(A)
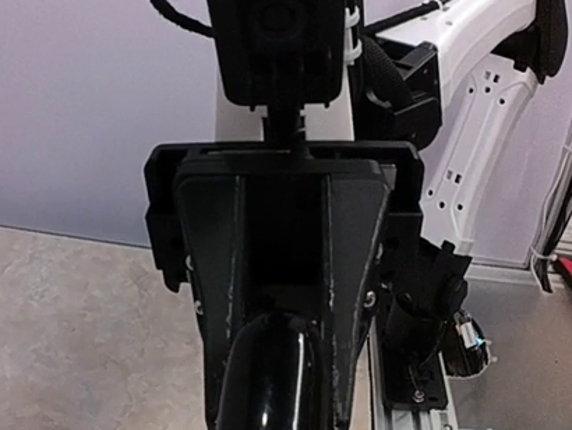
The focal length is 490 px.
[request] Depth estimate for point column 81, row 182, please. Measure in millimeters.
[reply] 724
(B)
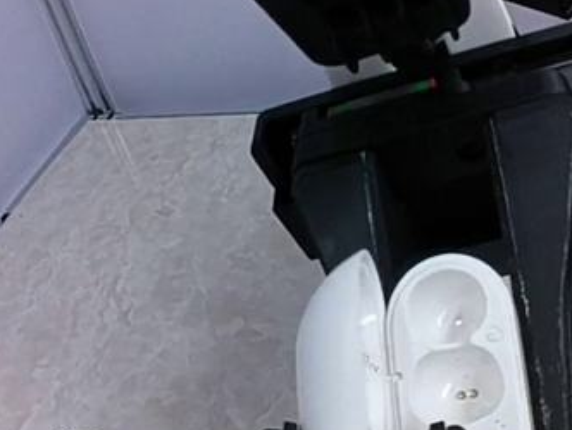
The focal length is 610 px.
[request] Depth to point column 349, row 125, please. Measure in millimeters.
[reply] 161
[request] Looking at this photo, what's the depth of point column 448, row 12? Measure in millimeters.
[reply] 122
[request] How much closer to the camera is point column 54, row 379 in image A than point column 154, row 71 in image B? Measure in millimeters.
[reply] 412
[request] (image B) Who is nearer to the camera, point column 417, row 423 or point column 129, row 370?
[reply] point column 417, row 423
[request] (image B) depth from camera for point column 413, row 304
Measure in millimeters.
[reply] 106
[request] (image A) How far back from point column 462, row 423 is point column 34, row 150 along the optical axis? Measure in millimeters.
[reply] 246
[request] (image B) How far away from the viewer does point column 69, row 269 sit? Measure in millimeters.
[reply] 615
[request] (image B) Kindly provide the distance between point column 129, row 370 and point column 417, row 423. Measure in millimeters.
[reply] 434
